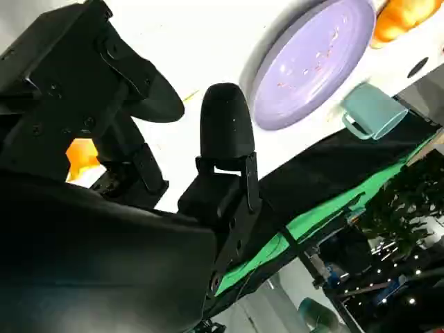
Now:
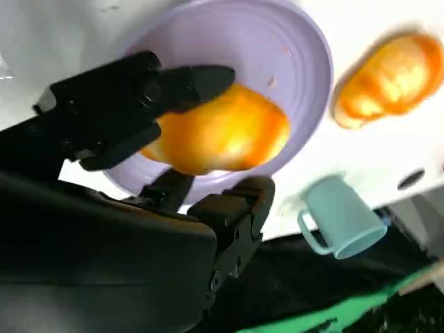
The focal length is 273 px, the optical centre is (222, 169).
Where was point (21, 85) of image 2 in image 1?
[214, 82]
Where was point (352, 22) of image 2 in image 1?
out of view
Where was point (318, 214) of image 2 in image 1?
[356, 112]
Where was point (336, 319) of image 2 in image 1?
[364, 192]
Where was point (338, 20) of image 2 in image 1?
out of view
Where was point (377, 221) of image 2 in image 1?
[401, 107]
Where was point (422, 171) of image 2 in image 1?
[426, 58]
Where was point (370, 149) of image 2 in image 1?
[388, 55]
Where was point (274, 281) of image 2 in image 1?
[314, 175]
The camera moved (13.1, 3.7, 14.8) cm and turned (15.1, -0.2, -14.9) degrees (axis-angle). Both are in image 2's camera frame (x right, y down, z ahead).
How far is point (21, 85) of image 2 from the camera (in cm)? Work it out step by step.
Same point in image 1: (214, 82)
Lens distortion: small
With the camera's turn undone = (214, 82) rotated by (-15.1, 0.2, 14.9) degrees = (228, 157)
Shift in x = 228 - 21 = 207 px
Pixels from centre = 228 - 222 = 6 px
Depth = (focal length * move right - pixels from centre * move ahead) / shift = (273 * 13.1 - 6 * 14.8) / 207 = (3576.3 - 88.8) / 207 = 3487.5 / 207 = 16.8 cm
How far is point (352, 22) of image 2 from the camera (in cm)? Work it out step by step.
Same point in image 1: out of view, so can't triangulate
Depth by eye ~ 21.7 cm
